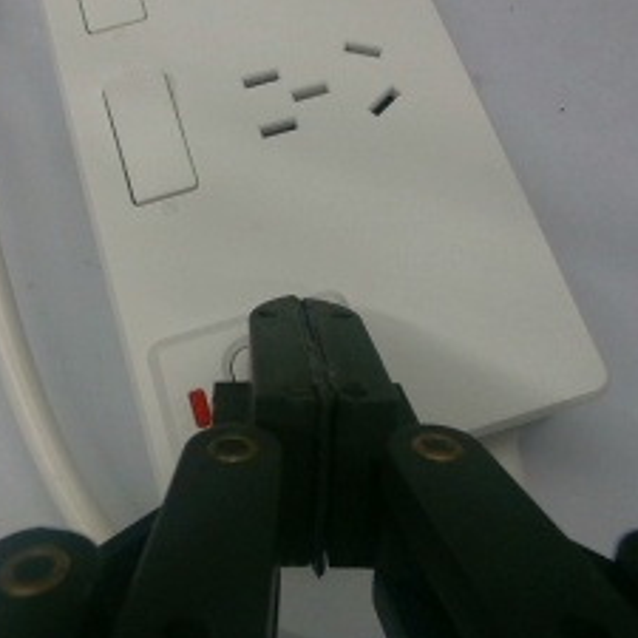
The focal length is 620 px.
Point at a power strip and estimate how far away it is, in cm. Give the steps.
Pixel: (293, 165)
Opposite edges: (100, 243), (500, 147)
Size in pixels = √((500 − 100)² + (243 − 147)²) = 411 px
Real size ≈ 8.2 cm
Distance from the camera = focal length × real size ÷ size in pixels = 620 × 8.2 ÷ 411 = 12.4 cm
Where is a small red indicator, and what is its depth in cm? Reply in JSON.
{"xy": [199, 401], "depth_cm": 10.8}
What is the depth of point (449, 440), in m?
0.072
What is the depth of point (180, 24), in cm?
13.6
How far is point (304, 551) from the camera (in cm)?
7.8
